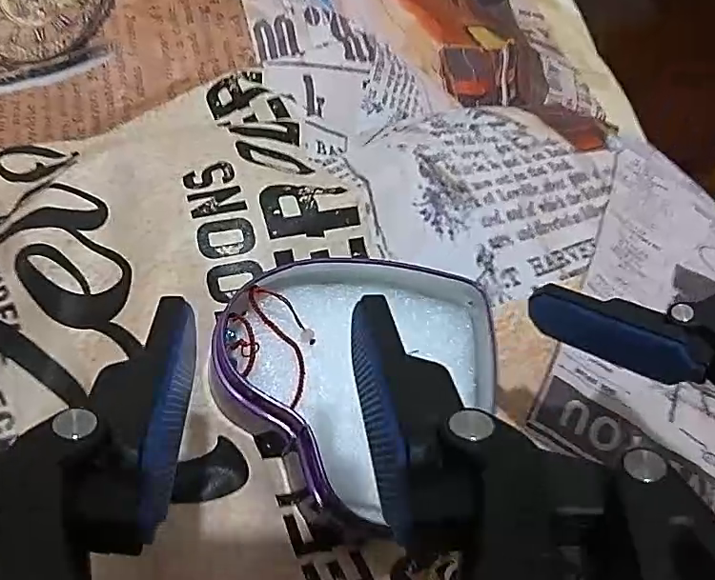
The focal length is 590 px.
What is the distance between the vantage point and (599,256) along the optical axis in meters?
0.284

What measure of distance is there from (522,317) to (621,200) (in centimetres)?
11.3

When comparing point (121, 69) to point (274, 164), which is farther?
point (121, 69)

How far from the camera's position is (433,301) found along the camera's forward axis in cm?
22.1

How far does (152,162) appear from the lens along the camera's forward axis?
261 millimetres

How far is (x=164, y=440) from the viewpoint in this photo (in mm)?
94

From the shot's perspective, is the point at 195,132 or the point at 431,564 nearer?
the point at 431,564

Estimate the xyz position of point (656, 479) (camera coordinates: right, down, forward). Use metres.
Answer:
(0.044, 0.030, 0.076)

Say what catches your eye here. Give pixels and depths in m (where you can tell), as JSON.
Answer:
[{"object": "heart-shaped box", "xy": [452, 292], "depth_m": 0.220}, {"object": "red cord", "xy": [275, 326]}]

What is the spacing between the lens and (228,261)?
0.226 meters

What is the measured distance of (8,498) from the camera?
2.58 inches

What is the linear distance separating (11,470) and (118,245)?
18.0 cm

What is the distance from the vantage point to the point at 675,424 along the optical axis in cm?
24.1

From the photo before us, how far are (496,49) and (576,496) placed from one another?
0.504 m

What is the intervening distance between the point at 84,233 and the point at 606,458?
9.71 inches

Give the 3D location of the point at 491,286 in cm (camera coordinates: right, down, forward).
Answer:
(6.0, 0.0, 25.9)

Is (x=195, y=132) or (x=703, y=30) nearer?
(x=195, y=132)

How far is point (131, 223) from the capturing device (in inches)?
9.45
